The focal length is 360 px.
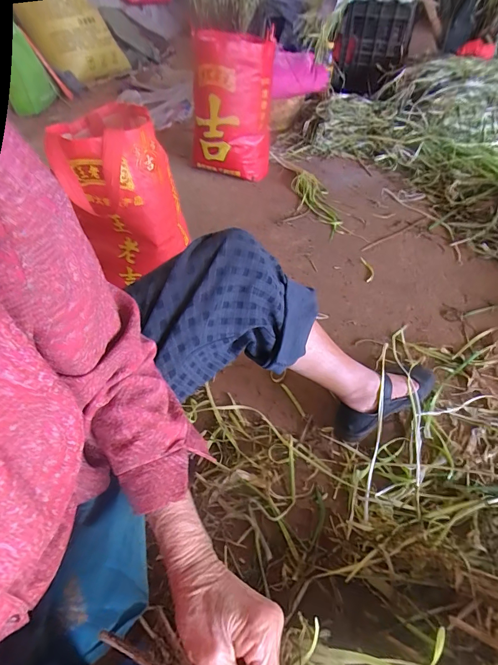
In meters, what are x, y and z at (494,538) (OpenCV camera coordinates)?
(0.361, 0.302, 0.529)

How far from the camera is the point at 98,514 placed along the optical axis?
1.219 feet

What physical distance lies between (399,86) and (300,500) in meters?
1.629

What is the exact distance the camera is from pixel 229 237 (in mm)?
460

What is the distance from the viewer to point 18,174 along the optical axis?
18.1 cm

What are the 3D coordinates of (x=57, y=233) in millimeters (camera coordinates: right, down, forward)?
(-111, -57, 209)

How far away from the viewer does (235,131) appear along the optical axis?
1.173 meters

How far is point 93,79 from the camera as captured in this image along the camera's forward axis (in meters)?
2.112

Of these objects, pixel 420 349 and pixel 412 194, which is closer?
pixel 420 349

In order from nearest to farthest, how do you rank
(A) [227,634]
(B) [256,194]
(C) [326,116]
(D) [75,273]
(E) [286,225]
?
(D) [75,273]
(A) [227,634]
(E) [286,225]
(B) [256,194]
(C) [326,116]

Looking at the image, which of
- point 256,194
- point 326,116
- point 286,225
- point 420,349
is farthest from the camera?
point 326,116

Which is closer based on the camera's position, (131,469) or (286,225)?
(131,469)

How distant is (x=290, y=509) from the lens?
582 mm

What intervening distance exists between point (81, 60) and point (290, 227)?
1.801 m

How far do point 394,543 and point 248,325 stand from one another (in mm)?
399

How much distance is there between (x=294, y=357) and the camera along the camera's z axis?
0.521m

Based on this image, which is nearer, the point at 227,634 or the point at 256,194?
the point at 227,634

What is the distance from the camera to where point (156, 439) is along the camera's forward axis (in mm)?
308

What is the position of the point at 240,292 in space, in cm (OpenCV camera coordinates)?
(-1.0, -5.2, 46.1)

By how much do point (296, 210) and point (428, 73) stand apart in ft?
2.829

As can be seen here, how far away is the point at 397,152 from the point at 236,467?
4.495ft

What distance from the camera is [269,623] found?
246mm

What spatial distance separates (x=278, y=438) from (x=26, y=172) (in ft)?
1.860
